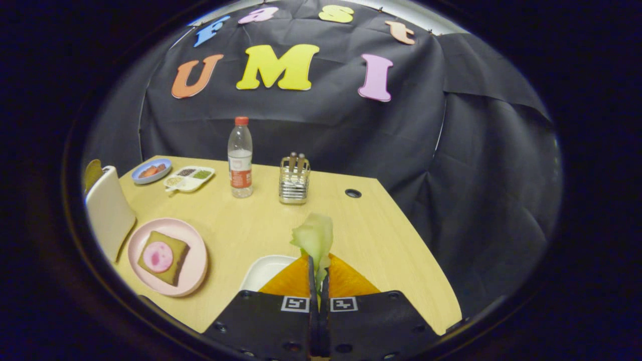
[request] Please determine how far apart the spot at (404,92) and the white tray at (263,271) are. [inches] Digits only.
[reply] 37.7
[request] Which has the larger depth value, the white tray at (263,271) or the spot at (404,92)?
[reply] spot at (404,92)
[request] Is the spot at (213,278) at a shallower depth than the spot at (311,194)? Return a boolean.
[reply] True
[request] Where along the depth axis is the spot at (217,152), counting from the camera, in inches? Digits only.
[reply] 26.3
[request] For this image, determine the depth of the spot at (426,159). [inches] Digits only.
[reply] 29.9
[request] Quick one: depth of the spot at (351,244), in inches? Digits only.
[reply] 12.8
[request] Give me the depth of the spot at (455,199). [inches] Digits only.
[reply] 22.9
